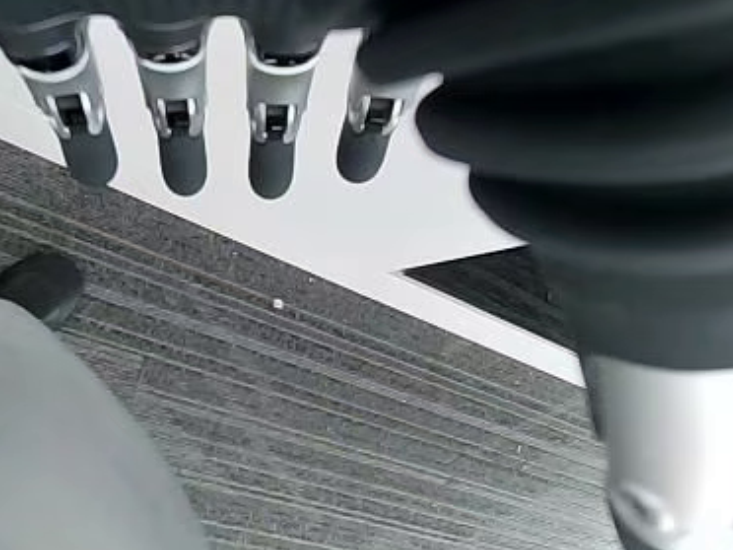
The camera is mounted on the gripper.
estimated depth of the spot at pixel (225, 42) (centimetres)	34.2
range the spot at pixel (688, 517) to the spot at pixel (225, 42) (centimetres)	32.4
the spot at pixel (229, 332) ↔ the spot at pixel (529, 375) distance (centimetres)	46.6
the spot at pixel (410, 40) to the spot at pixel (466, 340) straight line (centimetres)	79.2
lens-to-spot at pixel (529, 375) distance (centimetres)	90.5
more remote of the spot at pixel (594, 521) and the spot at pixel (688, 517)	spot at pixel (594, 521)
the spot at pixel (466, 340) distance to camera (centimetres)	83.6
